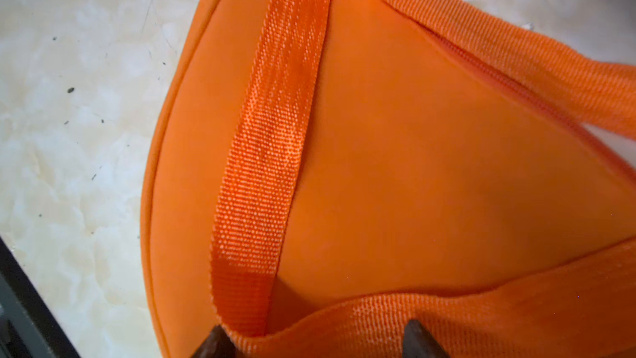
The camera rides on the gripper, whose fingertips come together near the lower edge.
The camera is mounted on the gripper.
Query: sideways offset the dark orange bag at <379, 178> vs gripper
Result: right: 2.4 cm
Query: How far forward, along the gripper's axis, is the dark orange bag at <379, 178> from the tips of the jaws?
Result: approx. 3.9 cm
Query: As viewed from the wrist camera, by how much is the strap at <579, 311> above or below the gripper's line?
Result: up: 0.8 cm
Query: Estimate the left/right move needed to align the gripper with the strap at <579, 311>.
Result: right: 8.7 cm
